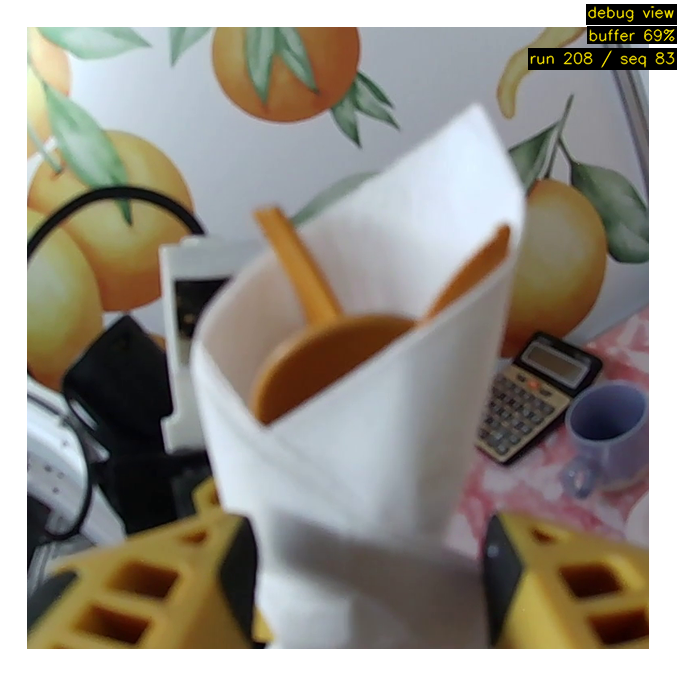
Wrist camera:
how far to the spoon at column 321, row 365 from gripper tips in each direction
left 10 mm, up 31 mm, forward 15 mm
